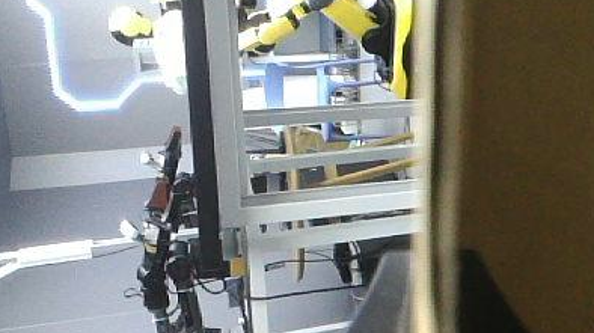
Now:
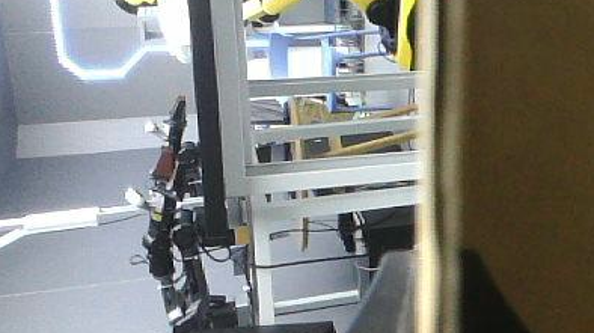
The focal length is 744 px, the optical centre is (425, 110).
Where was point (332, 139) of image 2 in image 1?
[328, 168]
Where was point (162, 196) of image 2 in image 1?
[156, 228]
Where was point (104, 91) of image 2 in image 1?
[99, 122]
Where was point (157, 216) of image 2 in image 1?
[152, 248]
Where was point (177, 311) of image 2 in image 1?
out of view
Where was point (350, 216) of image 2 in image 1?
[346, 245]
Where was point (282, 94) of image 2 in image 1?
[278, 123]
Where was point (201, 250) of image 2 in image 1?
[195, 283]
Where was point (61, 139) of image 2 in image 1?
[55, 171]
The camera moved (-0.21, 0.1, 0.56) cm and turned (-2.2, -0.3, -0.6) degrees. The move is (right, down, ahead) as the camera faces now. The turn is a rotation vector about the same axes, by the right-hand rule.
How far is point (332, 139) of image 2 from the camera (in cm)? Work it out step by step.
Match in image 1: (328, 168)
Lens distortion: small
Corrected for the turn = (328, 168) rotated by (2.2, 0.3, 0.6) degrees = (332, 138)
Parallax in y = 138 - 139 = -1 px, too small to triangulate
Depth ≈ 231.9 cm
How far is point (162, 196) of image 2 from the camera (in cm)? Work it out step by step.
Match in image 1: (156, 228)
Lens distortion: small
Corrected for the turn = (156, 228) rotated by (2.2, 0.3, 0.6) degrees = (161, 196)
Parallax in x = 161 - 162 = -1 px, too small to triangulate
Depth ≈ 182.0 cm
